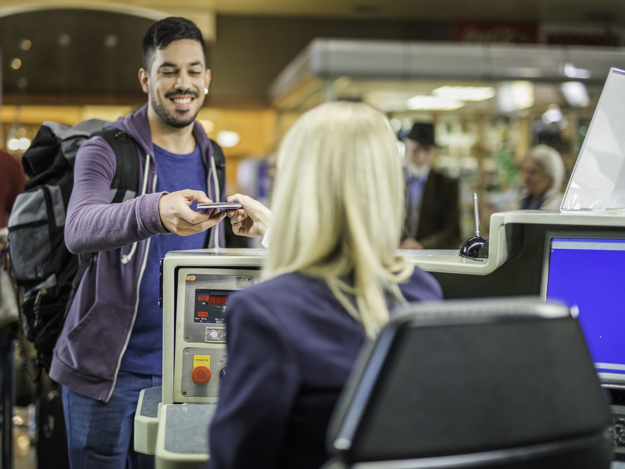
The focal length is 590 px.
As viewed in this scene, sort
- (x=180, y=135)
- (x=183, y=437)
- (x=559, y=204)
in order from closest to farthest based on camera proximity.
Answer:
(x=183, y=437) < (x=180, y=135) < (x=559, y=204)

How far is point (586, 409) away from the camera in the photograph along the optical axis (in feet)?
2.53

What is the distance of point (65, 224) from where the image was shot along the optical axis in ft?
5.31

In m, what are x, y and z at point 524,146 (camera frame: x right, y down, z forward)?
(2.43, -1.01, 6.82)

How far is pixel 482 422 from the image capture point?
713 mm

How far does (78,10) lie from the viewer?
6.02 meters

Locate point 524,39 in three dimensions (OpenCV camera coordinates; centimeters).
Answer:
(309, -286, 872)

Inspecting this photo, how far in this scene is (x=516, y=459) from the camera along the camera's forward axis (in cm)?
72

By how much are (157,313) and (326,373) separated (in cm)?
95

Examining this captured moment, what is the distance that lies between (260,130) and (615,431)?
961 centimetres

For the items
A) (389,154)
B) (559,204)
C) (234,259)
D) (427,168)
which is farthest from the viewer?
(427,168)

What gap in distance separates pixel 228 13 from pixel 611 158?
308 inches

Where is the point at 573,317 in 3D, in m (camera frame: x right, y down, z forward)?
(0.34, 0.11, 0.77)

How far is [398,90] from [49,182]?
5051mm

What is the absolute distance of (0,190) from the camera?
2.73 meters

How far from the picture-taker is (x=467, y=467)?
0.71 meters

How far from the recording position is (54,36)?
251 inches

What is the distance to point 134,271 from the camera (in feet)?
5.43

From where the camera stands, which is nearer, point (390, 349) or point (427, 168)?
point (390, 349)

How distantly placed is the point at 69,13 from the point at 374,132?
19.9 ft

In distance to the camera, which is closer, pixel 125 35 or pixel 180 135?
pixel 180 135

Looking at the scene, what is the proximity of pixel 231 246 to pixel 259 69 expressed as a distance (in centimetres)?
727

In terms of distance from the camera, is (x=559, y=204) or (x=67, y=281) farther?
(x=559, y=204)
